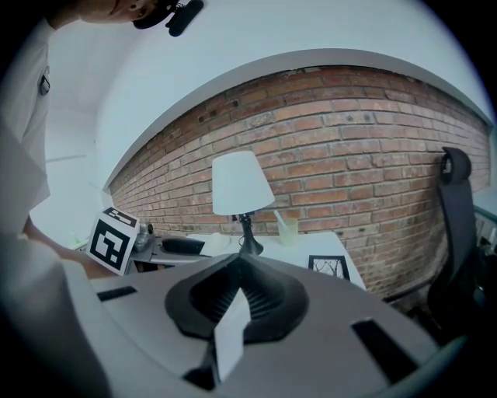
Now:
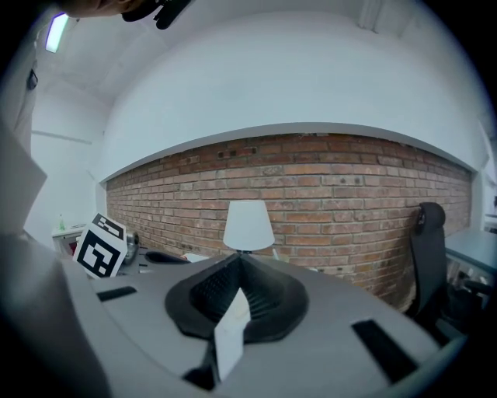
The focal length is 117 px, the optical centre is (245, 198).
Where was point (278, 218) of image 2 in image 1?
[278, 174]
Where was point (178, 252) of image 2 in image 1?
[182, 234]
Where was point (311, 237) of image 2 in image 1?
[322, 193]
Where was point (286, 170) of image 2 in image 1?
[278, 115]
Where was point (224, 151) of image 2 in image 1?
[204, 114]
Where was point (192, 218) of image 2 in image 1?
[187, 196]
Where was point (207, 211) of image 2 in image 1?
[199, 185]
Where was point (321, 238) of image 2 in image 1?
[336, 192]
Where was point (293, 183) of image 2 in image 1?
[288, 128]
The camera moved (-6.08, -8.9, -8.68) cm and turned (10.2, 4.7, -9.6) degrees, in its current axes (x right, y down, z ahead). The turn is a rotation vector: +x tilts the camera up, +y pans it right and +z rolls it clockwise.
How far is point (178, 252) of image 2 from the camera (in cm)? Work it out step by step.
Match in image 1: (182, 234)
Lens distortion: too large to triangulate
Depth by eye: about 74.1 cm
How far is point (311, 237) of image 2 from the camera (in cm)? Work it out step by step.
Match in image 1: (322, 193)
Lens distortion: too large to triangulate
Depth by eye: about 50.7 cm
